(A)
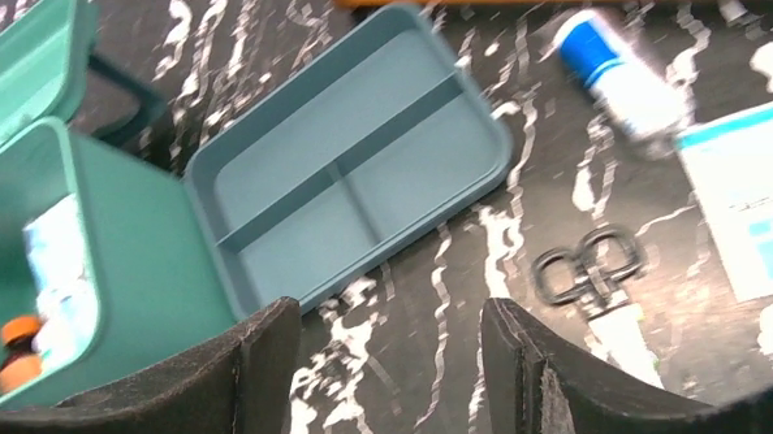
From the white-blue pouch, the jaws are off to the left as seen in the photo.
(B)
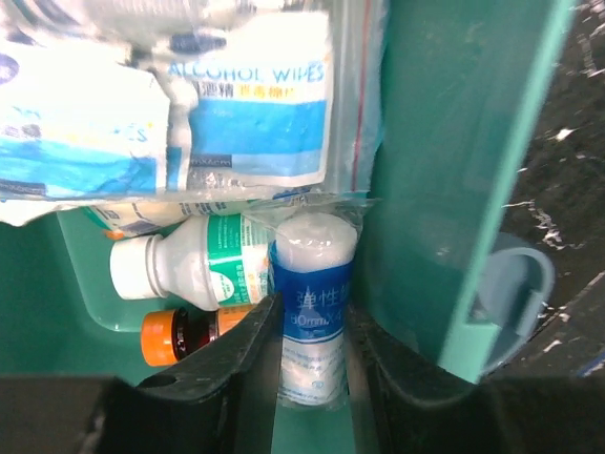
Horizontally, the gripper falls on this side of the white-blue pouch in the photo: right
